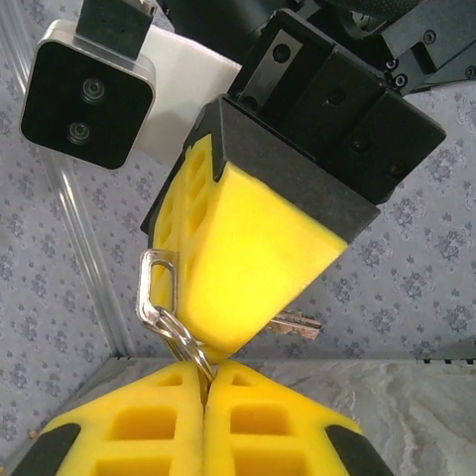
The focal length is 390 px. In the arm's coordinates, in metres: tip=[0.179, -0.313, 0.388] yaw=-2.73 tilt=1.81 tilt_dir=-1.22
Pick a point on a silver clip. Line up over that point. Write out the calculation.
Silver clip: pixel (145, 290)
Where the gripper would land: (201, 385)
Error right in the image ≈ -0.005 m
Error up in the image ≈ -0.002 m
Image right, in the arm's axes = (cos(yaw), sin(yaw)) = (cos(-2.73), sin(-2.73)) = (-0.916, -0.400)
Image up, in the arm's axes = (-sin(yaw), cos(yaw)) = (0.400, -0.916)
Move = error right × image right + error up × image up = -0.005 × (-0.916, -0.400) + (-0.002) × (0.400, -0.916) = (0.004, 0.004) m
New position = tip + move = (0.179, -0.313) + (0.004, 0.004) = (0.183, -0.309) m
Length of the move = √(0.004² + 0.004²) = 0.006 m
Already lined up (within 0.02 m)? 0.006 < 0.02, so yes
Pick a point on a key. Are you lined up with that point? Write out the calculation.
Key: pixel (298, 323)
Where the gripper would land: (201, 385)
Error right in the image ≈ 0.027 m
Error up in the image ≈ 0.010 m
Image right, in the arm's axes = (cos(yaw), sin(yaw)) = (cos(-2.73), sin(-2.73)) = (-0.916, -0.400)
Image up, in the arm's axes = (-sin(yaw), cos(yaw)) = (0.400, -0.916)
Move = error right × image right + error up × image up = 0.027 × (-0.916, -0.400) + 0.010 × (0.400, -0.916) = (-0.021, -0.020) m
New position = tip + move = (0.179, -0.313) + (-0.021, -0.020) = (0.158, -0.333) m
Length of the move = √((-0.021)² + (-0.020)²) = 0.029 m
Lined up (within 0.02 m)? 0.029 ≥ 0.02, so no
